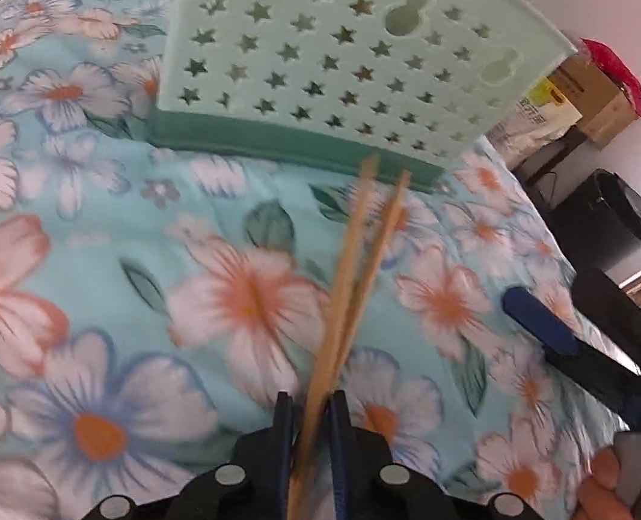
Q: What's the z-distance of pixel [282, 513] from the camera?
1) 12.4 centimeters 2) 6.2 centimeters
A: 2) 6.2 centimeters
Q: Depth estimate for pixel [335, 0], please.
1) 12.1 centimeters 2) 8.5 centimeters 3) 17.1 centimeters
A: 1) 12.1 centimeters
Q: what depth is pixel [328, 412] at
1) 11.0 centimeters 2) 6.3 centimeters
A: 1) 11.0 centimeters
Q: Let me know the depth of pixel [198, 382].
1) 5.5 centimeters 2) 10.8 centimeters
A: 2) 10.8 centimeters
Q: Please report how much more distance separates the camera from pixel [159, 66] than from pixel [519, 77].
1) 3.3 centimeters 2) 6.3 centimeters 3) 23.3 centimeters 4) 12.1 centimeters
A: 1) 3.3 centimeters
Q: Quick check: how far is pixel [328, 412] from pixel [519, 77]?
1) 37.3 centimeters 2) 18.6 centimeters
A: 2) 18.6 centimeters
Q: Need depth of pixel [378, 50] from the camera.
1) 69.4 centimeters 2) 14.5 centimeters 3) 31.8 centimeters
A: 2) 14.5 centimeters
